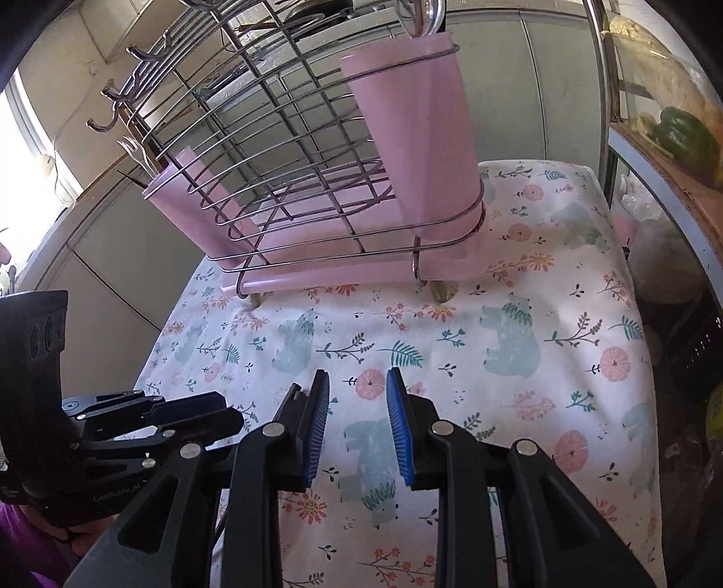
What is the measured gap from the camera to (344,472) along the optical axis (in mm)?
145

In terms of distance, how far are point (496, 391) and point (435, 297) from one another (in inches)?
3.33

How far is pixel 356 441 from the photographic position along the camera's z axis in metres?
0.155

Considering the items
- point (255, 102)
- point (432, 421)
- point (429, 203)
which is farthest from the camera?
point (255, 102)

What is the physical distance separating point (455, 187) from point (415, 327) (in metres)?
0.097

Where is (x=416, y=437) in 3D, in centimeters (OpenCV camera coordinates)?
(1.7, 3.9, 7.7)

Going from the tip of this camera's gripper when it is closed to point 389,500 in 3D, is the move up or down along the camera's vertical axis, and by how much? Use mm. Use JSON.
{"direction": "down", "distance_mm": 69}

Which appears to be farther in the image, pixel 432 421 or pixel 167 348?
pixel 167 348

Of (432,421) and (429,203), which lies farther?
(429,203)

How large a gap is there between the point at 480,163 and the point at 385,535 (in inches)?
13.29

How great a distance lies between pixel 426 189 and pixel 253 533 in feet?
0.526

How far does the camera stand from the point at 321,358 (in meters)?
0.204

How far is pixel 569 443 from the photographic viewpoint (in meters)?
0.103

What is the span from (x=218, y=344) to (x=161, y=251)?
688 millimetres

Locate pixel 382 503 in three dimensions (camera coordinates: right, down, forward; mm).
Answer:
(12, 107, 125)

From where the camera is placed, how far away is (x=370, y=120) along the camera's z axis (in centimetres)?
11.4

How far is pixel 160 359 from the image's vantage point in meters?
0.290

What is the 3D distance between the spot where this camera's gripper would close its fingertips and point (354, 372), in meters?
0.059

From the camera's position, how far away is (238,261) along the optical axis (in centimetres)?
25.6

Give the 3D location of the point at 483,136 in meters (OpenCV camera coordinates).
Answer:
(0.394, -0.546, 0.701)

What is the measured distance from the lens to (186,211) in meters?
0.197

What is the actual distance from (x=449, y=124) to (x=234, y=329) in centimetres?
25.1

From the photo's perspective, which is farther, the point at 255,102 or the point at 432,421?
the point at 255,102

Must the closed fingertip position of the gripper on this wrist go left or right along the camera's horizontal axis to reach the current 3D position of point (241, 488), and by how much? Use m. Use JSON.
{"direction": "left", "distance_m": 0.030}

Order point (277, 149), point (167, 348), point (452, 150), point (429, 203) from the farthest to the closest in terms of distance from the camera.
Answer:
point (277, 149) → point (167, 348) → point (429, 203) → point (452, 150)

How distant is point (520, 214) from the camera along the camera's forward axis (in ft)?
0.677

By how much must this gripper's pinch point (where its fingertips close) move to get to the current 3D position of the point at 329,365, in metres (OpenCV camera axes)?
(-0.023, 0.005, 0.070)
